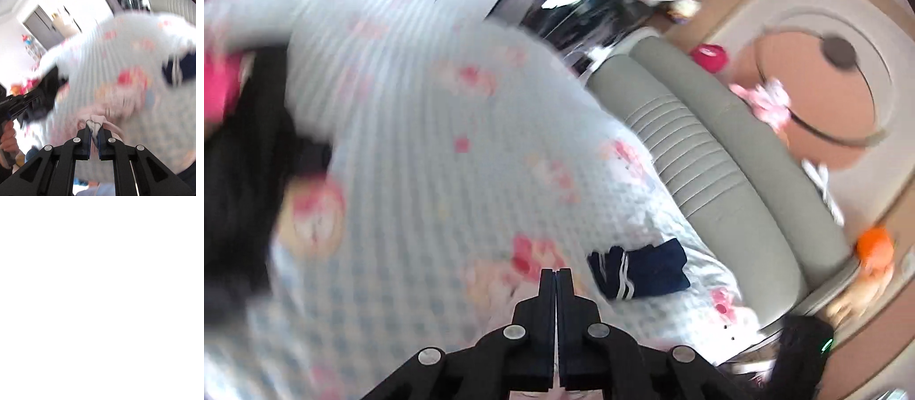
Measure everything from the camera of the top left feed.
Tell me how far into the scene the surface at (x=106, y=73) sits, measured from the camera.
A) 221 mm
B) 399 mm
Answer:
B
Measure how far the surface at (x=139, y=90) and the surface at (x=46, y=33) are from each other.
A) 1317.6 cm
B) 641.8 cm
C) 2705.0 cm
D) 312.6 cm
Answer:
D
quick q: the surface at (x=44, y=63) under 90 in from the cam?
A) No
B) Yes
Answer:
B
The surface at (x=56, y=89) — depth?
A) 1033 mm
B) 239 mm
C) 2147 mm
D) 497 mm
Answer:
D
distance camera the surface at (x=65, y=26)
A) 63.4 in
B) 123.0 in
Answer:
A
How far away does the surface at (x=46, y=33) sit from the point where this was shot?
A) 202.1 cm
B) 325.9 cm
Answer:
A
